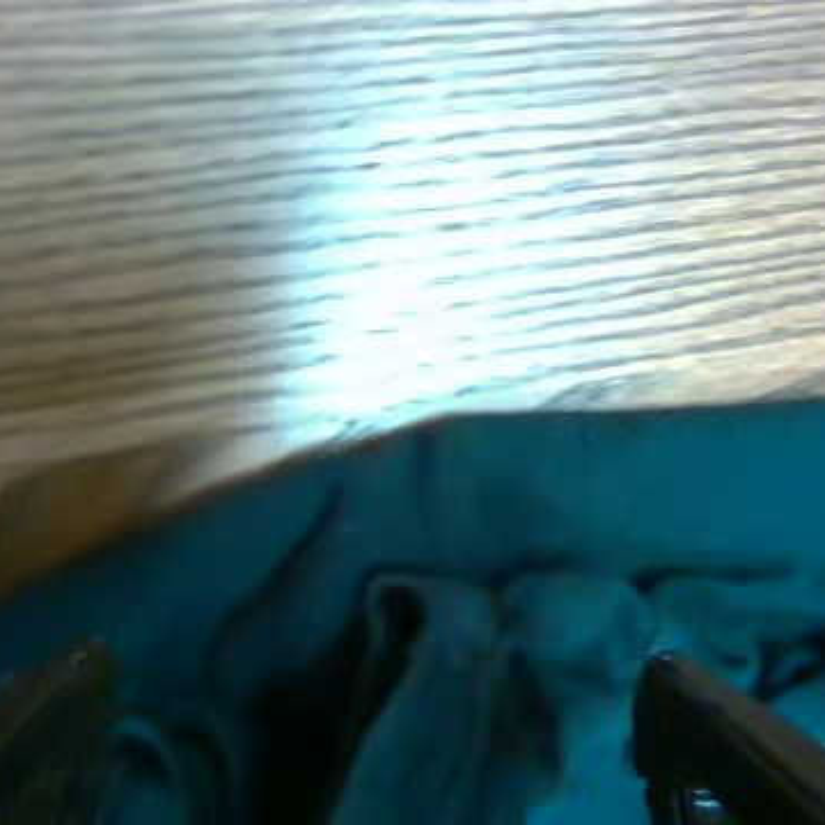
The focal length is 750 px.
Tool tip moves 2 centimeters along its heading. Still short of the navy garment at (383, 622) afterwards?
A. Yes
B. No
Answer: A
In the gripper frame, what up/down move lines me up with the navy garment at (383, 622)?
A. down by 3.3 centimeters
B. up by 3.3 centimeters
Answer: A
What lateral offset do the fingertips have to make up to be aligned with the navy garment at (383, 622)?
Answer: right by 0.1 centimeters
